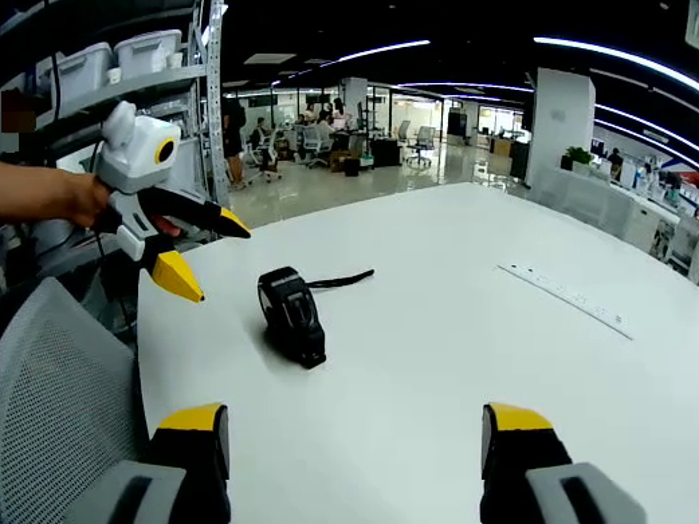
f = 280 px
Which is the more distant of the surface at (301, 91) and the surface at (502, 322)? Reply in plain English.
It would be the surface at (301, 91).
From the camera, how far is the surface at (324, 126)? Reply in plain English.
It's roughly 476.0 cm from the lens.
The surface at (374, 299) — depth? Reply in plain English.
About 39.2 cm.
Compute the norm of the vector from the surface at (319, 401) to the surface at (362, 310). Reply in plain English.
Best guess: 15.0 cm.
